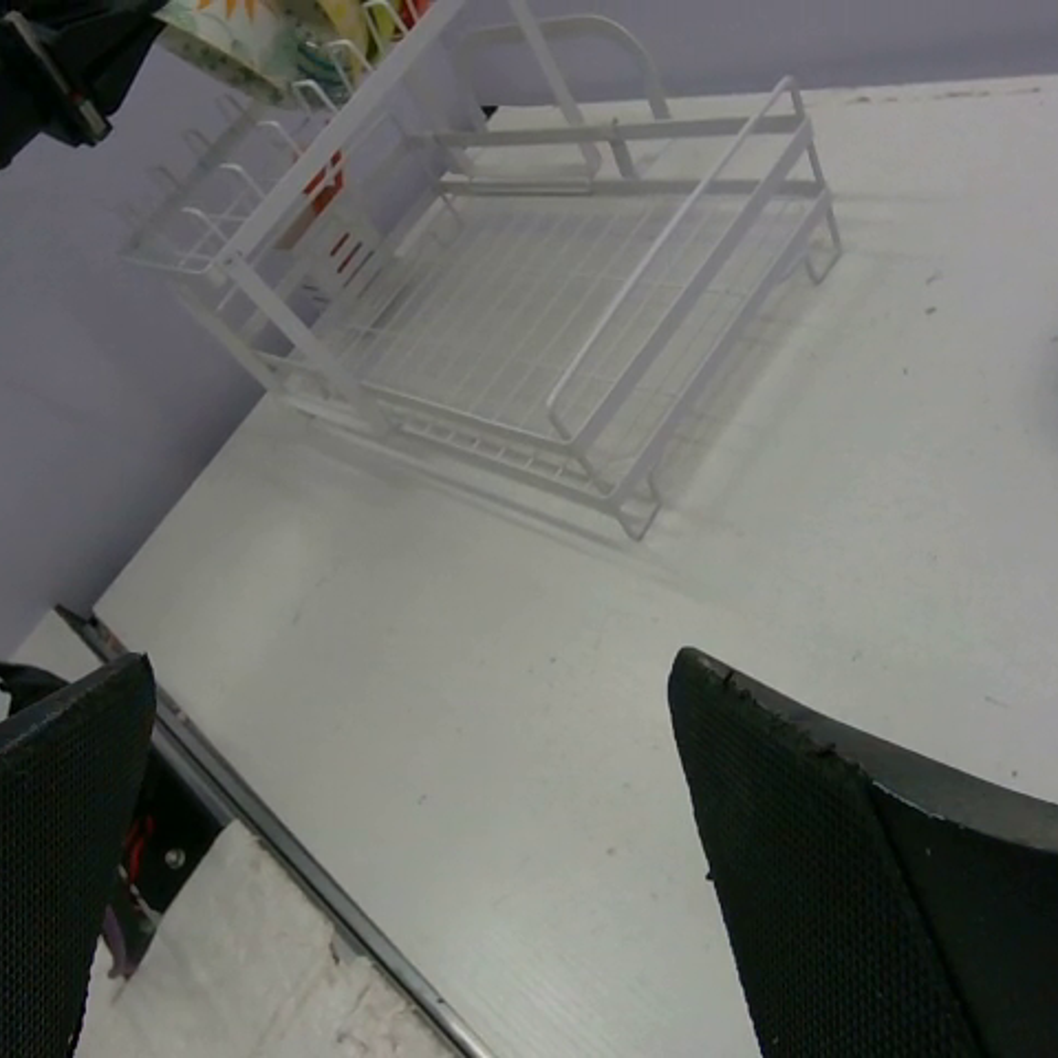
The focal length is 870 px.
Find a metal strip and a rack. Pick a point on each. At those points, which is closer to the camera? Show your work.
Metal strip: at (186, 748), depth ≈ 66.1 cm
Rack: at (519, 298), depth ≈ 74.4 cm
Compare the depths: 66.1 < 74.4
Answer: metal strip
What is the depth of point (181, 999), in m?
0.537
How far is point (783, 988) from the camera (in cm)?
10.2
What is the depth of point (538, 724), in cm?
51.3
